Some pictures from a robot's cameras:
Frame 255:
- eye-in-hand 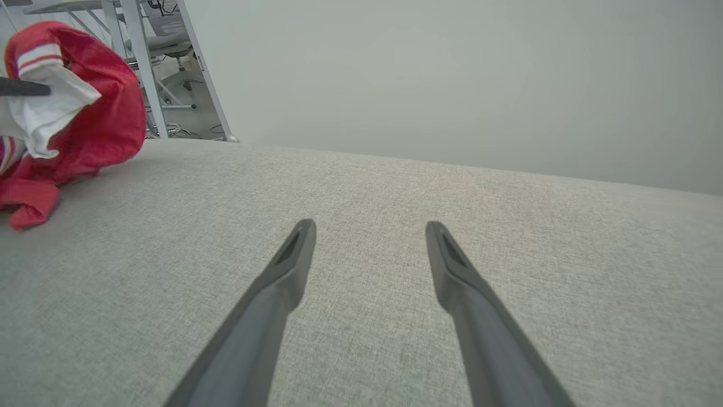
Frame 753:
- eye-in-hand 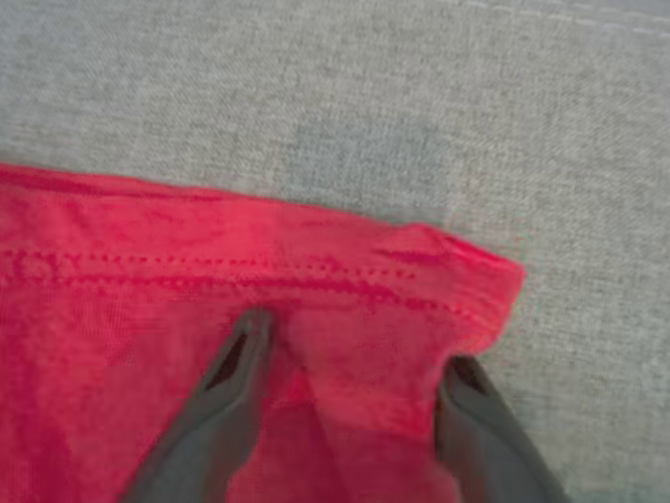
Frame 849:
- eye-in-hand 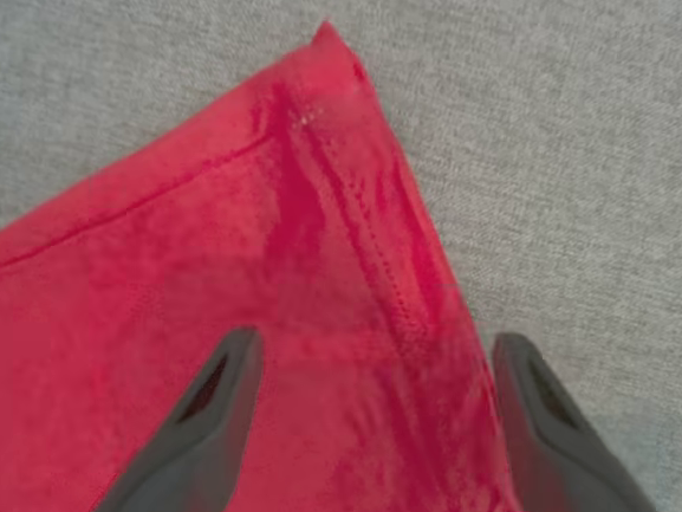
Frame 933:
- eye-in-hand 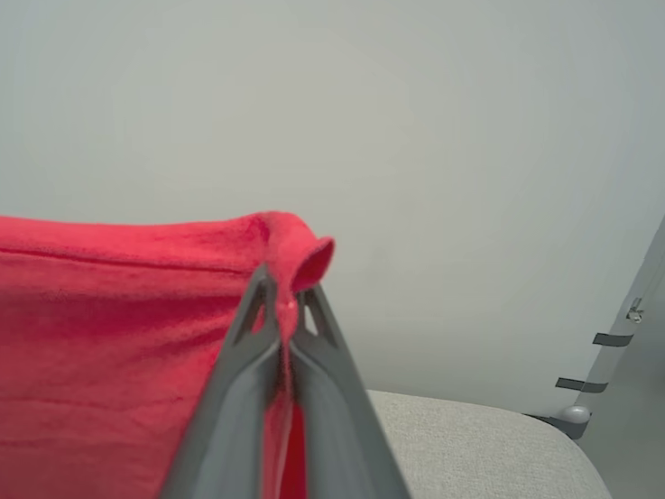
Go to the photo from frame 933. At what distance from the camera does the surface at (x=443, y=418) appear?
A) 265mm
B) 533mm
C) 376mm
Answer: B) 533mm
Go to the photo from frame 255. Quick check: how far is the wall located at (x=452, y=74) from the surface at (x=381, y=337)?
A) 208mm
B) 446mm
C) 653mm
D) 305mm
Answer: B) 446mm
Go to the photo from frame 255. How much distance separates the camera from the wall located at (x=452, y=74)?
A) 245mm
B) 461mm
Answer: B) 461mm
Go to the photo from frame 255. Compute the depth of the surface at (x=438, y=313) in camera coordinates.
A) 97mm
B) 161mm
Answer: B) 161mm
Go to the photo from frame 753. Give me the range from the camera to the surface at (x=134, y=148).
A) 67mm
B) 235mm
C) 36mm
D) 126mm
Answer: D) 126mm
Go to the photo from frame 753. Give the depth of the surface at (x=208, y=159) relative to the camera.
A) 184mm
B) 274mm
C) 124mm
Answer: C) 124mm
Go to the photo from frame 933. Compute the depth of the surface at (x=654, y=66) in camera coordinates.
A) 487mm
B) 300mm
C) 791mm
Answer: A) 487mm
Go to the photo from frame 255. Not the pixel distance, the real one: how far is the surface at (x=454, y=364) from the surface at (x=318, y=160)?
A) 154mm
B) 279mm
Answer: B) 279mm
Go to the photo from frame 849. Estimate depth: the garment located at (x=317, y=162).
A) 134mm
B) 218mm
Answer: A) 134mm
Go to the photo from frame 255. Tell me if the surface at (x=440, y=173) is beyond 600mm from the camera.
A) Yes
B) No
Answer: B) No
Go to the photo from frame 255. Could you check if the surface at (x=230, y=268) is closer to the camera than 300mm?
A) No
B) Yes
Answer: B) Yes
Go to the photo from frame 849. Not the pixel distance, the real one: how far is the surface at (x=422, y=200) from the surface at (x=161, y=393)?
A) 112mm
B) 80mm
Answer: B) 80mm
